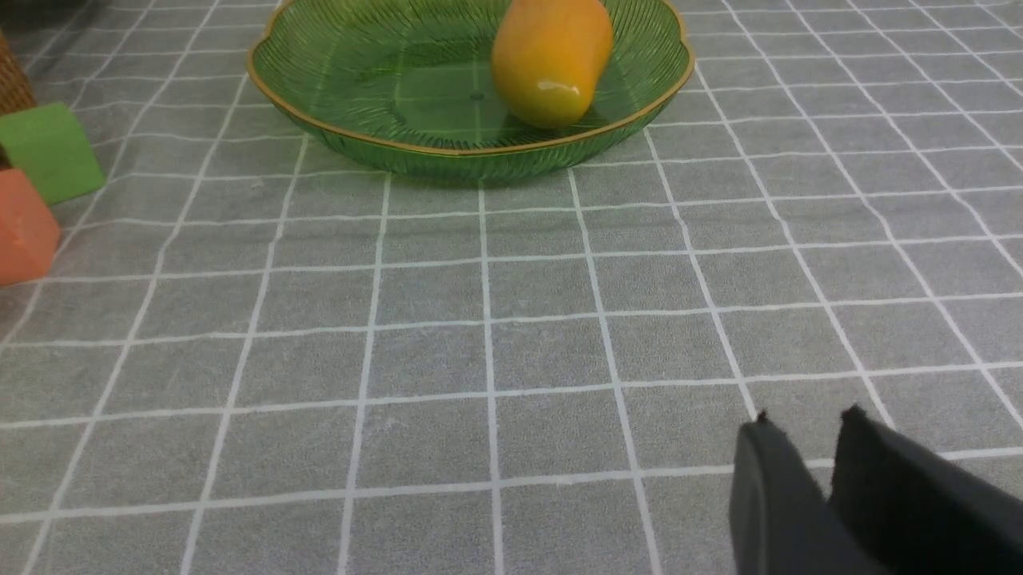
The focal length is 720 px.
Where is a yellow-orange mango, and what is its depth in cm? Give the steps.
Position in the image: (552, 42)
Edges: (491, 64), (607, 64)
Span in pixels = 607 − 491 = 116 px
Actual span ≈ 6.3 cm
Depth = focal length × actual span / span in pixels = 720 × 6.3 / 116 = 39.1 cm
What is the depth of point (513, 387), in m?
0.273
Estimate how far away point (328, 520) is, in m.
0.233
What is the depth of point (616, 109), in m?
0.421
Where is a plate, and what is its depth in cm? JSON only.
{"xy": [371, 66], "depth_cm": 45.8}
